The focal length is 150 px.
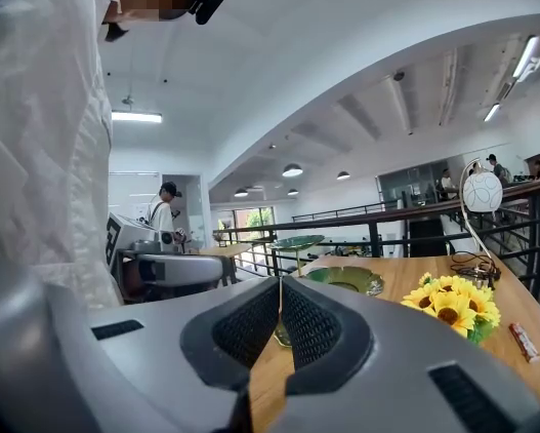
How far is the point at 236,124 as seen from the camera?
2.510 m

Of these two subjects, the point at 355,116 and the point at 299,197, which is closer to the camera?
the point at 355,116

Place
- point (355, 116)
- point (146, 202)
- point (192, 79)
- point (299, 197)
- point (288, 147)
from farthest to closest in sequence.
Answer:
1. point (299, 197)
2. point (288, 147)
3. point (355, 116)
4. point (146, 202)
5. point (192, 79)

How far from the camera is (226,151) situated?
2.815m

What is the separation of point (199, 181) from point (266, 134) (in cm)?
231.8

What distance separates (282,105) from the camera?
5.194 feet

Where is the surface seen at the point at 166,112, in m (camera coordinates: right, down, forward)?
(-2.273, -2.179, 2.594)

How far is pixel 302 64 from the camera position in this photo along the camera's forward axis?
1.284m

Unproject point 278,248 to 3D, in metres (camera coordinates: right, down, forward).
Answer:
(0.022, 0.089, 0.426)

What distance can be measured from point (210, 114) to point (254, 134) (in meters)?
1.895

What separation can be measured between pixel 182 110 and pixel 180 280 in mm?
3910

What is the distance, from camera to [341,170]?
5587mm

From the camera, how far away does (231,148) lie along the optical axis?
2668 mm

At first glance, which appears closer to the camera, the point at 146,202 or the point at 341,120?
the point at 146,202

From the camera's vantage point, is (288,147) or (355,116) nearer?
(355,116)

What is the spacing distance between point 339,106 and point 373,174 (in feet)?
9.820

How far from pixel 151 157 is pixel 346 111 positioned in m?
4.887

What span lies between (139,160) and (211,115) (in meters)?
1.892

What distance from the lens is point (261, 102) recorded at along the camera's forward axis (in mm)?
1894

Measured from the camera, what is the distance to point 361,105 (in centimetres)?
299.3

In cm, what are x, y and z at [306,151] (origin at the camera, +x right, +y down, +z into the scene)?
(127.6, -225.7, 501.5)

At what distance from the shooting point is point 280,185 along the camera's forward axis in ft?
22.018

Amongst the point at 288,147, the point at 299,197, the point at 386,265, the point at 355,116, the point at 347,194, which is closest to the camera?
the point at 386,265
